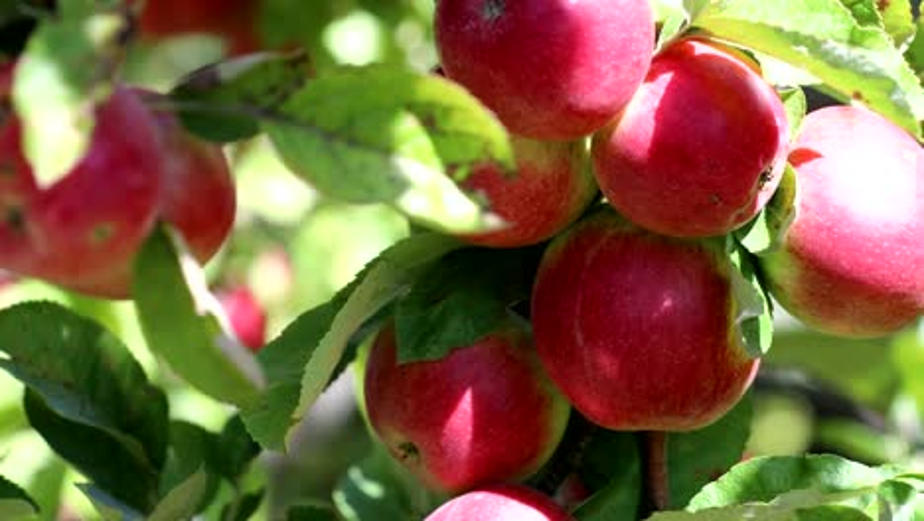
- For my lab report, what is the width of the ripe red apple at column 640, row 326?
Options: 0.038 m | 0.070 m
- 0.070 m
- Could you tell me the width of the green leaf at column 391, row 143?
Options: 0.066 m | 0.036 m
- 0.036 m
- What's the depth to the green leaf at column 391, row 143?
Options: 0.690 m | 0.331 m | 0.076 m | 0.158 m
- 0.690 m
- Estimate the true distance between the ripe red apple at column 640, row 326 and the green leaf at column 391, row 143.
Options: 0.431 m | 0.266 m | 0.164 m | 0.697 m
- 0.164 m
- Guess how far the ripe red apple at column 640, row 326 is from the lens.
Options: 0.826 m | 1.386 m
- 0.826 m
